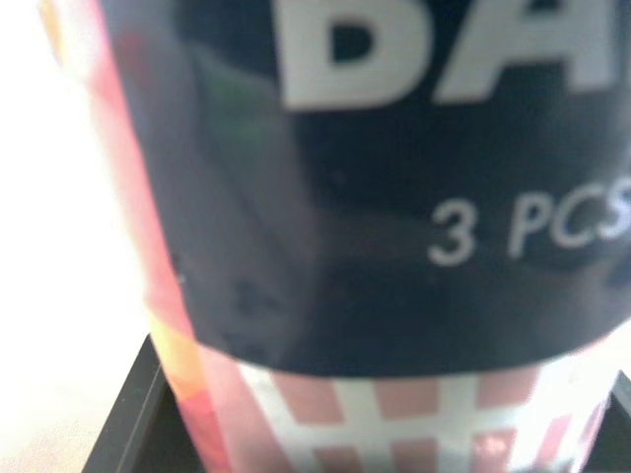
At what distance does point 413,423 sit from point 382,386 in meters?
0.012

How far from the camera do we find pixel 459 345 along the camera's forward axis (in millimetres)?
60

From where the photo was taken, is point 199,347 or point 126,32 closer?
point 126,32

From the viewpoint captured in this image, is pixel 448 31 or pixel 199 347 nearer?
pixel 448 31

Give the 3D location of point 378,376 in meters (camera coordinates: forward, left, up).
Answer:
(0.064, -0.010, -0.023)

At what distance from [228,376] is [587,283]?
6.3cm

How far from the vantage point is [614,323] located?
6.4 cm

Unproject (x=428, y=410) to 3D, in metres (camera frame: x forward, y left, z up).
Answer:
(0.068, -0.020, -0.031)

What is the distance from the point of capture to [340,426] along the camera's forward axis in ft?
0.236

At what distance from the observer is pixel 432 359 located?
61 mm

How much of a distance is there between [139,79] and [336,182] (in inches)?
1.18

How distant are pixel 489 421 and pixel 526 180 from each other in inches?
1.83

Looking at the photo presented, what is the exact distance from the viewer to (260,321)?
0.064m

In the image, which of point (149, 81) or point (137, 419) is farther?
point (137, 419)

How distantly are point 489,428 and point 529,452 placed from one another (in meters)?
0.010

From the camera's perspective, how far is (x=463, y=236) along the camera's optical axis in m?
0.053

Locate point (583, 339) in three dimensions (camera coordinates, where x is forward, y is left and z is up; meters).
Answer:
(0.064, -0.045, -0.017)

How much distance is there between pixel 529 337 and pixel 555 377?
0.045ft

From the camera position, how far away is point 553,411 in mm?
72

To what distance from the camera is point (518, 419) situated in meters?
0.071

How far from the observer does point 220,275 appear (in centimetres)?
6.3
